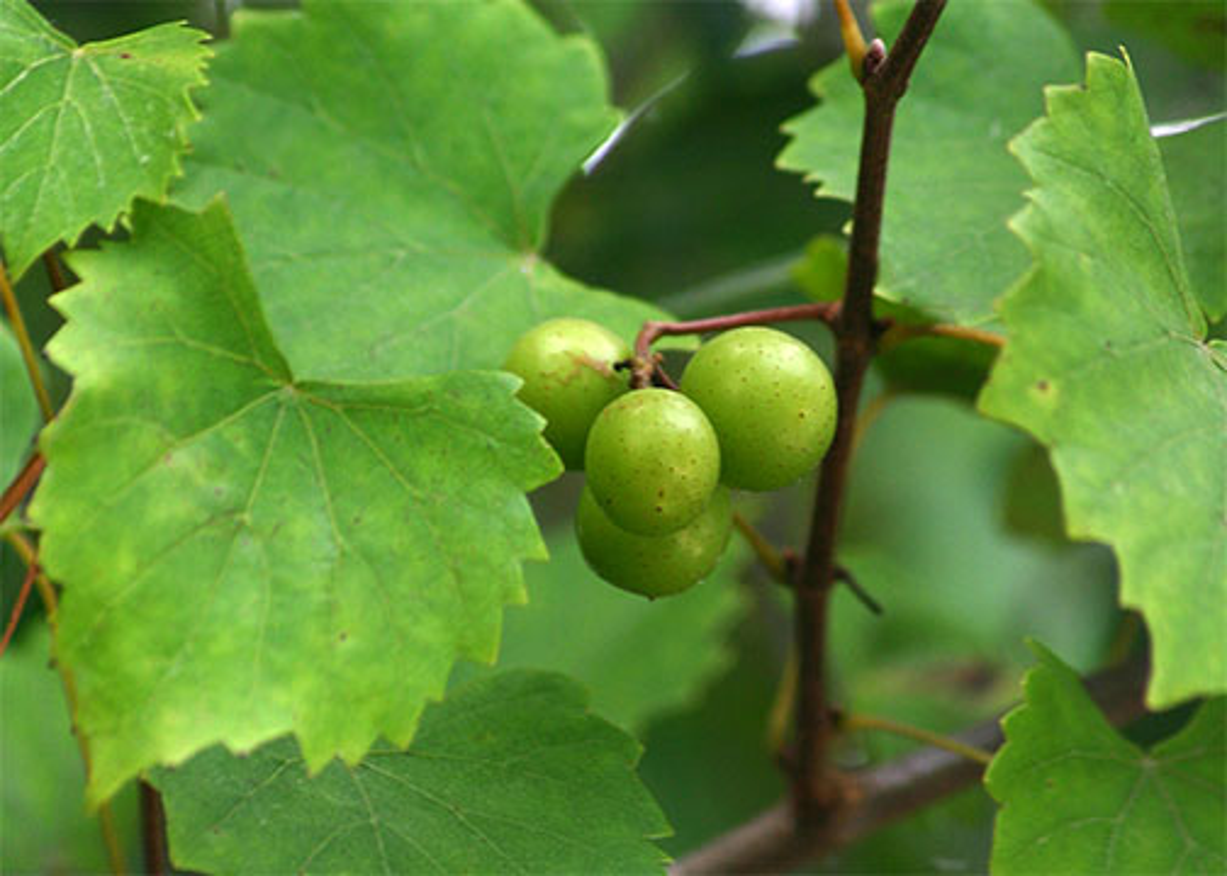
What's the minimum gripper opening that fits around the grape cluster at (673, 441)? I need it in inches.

~1.3 in

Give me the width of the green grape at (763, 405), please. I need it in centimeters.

~2.0 cm

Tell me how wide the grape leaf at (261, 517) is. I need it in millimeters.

~63 mm

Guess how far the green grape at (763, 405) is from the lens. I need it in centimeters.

~27.6 cm

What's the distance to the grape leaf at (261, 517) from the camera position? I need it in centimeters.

~26.5 cm

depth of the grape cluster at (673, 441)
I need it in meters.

~0.266 m

